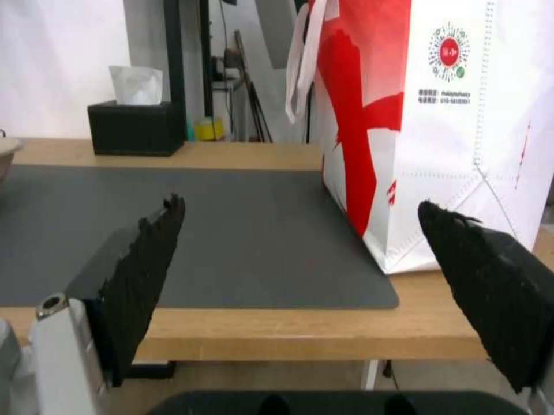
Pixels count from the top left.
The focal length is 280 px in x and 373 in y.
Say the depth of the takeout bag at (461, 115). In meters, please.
0.304 meters
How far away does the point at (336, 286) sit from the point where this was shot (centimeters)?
32.8 centimeters
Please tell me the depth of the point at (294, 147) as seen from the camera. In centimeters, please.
83.0 centimeters
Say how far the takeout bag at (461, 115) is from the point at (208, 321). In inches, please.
12.5 inches
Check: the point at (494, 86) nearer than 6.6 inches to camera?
nope
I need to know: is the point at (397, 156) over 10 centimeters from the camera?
yep
